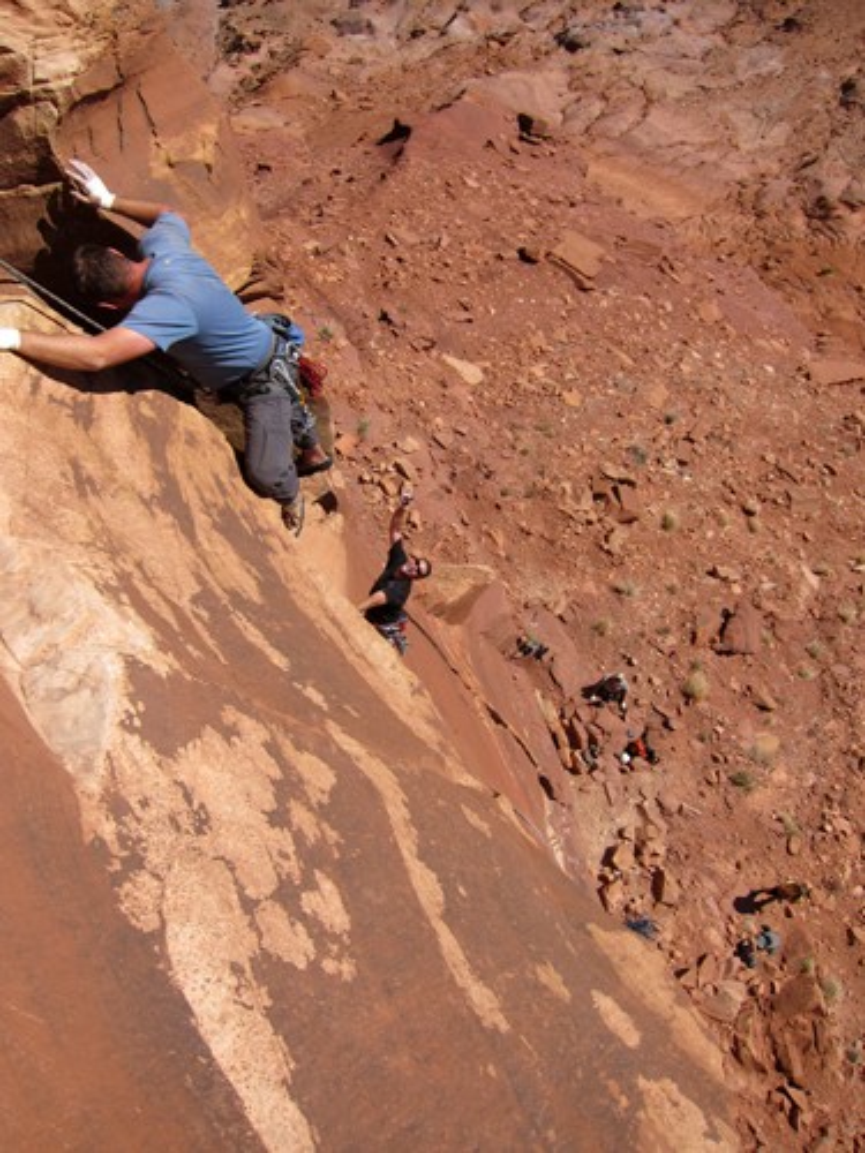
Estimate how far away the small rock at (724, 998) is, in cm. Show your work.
Edge pixels: (702, 999), (746, 999)
Real size ~ 28.7 cm
Size in the image = 746 - 702 = 44 px
Focal length ~ 970 px
Distance from the camera = focal length * real size / size in the image = 970 * 28.7 / 44 = 632.7 cm
